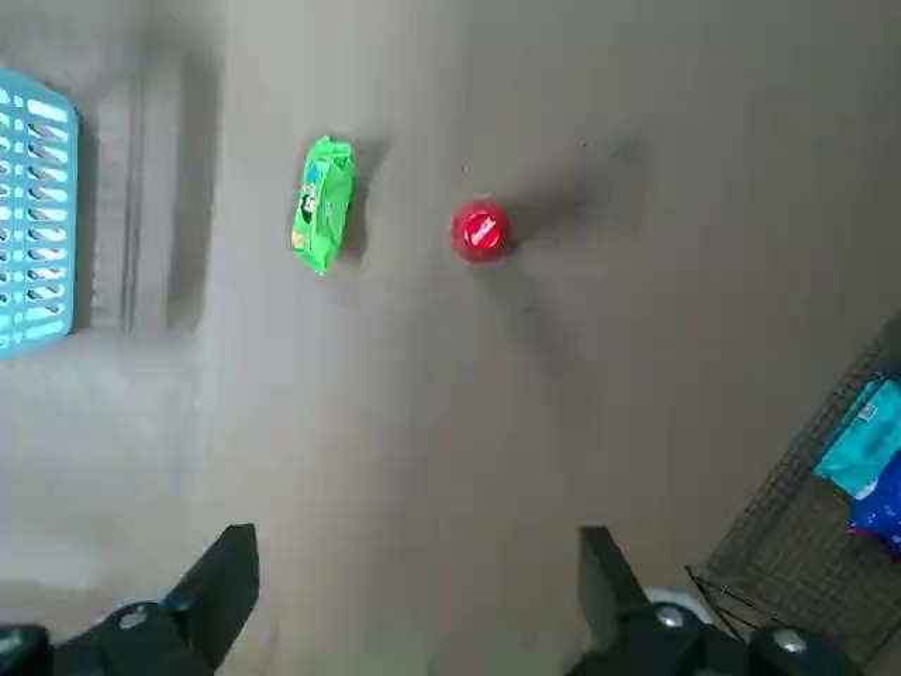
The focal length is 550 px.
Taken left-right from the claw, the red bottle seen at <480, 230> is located 2.7cm right.
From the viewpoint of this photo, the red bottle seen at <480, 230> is 37.6cm away.
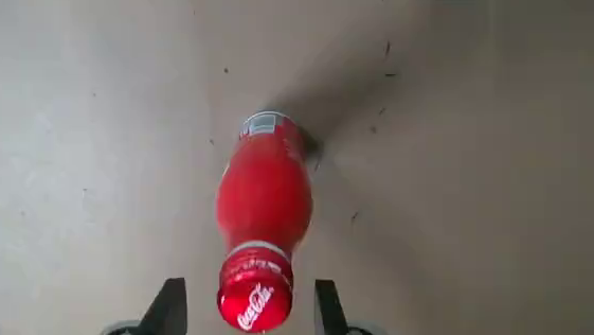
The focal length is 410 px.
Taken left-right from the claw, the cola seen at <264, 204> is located 0.4cm right.
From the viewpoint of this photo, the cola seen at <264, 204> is 18.6cm away.
